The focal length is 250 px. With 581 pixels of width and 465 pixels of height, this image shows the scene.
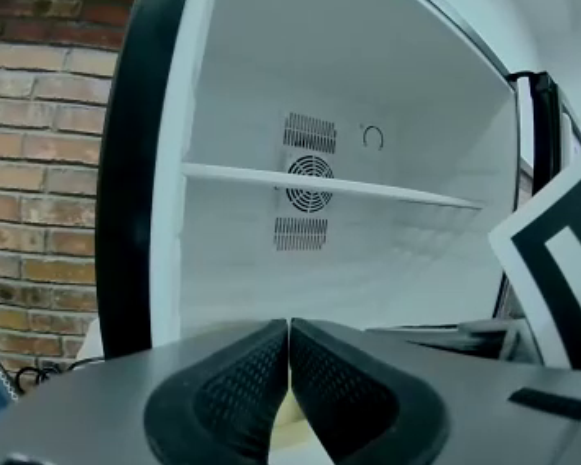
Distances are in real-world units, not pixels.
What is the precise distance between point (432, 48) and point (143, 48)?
25.7 cm

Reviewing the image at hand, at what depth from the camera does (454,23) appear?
0.505 feet

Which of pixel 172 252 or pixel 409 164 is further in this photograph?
pixel 409 164

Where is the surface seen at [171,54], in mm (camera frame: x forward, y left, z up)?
(77, 48, 69)

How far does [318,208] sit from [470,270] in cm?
24.2

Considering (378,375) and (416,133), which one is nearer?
(378,375)

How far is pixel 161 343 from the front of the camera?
100 mm

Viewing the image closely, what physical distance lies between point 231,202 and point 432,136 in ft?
1.087

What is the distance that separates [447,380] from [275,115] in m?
0.335

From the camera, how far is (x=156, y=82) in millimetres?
77

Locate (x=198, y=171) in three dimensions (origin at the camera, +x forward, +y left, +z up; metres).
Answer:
(0.127, 0.050, 0.033)

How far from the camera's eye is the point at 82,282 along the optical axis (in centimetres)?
42.5

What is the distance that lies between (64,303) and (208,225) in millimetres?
417

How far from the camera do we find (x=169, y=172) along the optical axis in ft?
0.292

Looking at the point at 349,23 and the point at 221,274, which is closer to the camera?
the point at 349,23

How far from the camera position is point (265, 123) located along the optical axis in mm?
315

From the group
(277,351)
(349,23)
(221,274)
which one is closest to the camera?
(277,351)

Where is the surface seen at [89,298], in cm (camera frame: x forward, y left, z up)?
(43.7, 42.1, -15.4)

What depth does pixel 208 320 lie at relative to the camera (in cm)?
34.0

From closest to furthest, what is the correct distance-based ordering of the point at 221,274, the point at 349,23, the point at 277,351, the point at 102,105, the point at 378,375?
the point at 378,375 → the point at 277,351 → the point at 349,23 → the point at 221,274 → the point at 102,105

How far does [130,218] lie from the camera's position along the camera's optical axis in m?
0.085

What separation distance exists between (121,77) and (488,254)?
411mm

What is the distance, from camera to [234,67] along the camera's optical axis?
0.267 metres
